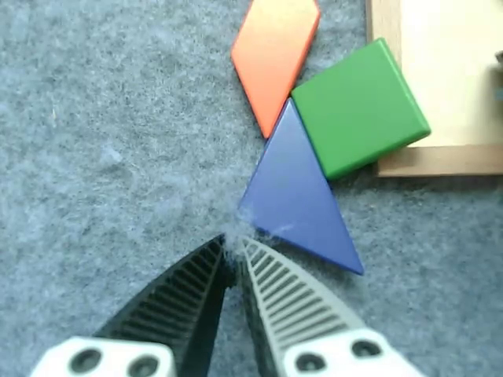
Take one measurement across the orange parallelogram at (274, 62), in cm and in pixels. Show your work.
Physical size ≈ 2.6 cm
Edges: (233, 44), (299, 73)
Size in pixels = √((299 - 233)² + (73 - 44)²) = 72 px
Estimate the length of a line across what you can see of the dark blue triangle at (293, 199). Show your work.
Physical size ≈ 3.0 cm
Edges: (247, 220), (328, 185)
Size in pixels = √((328 - 247)² + (220 - 185)²) = 88 px
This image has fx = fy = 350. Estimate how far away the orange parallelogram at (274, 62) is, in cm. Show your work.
Depth = focal length · physical size / size in pixels = 350 · 2.6 / 72 = 12.6 cm
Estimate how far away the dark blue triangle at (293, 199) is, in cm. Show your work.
Depth = focal length · physical size / size in pixels = 350 · 3.0 / 88 = 11.9 cm
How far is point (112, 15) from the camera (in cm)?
13.9
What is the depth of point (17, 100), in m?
0.143
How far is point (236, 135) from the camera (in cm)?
13.4
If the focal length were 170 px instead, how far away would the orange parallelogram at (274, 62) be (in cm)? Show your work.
Depth = focal length · physical size / size in pixels = 170 · 2.6 / 72 = 6.1 cm
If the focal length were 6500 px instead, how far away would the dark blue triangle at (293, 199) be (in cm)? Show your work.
Depth = focal length · physical size / size in pixels = 6500 · 3.0 / 88 = 221.6 cm
